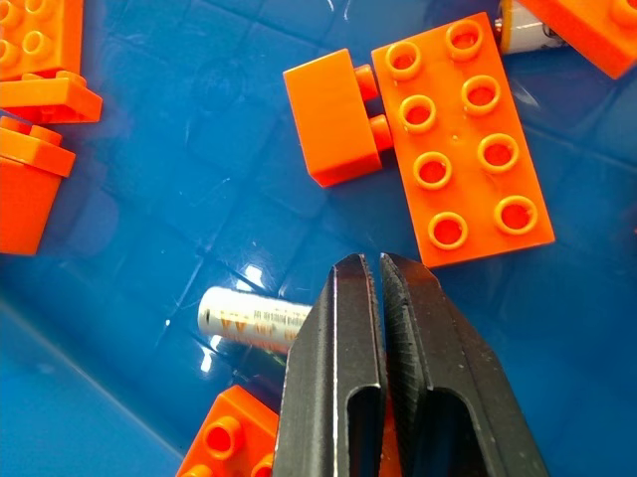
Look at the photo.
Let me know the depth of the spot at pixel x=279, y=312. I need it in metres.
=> 0.109
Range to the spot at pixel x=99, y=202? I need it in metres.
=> 0.147
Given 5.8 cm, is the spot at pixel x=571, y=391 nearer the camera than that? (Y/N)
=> N.
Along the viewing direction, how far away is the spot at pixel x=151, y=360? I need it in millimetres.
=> 130
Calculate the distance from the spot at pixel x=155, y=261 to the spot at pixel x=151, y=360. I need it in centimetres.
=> 3.3
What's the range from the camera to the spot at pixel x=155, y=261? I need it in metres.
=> 0.138
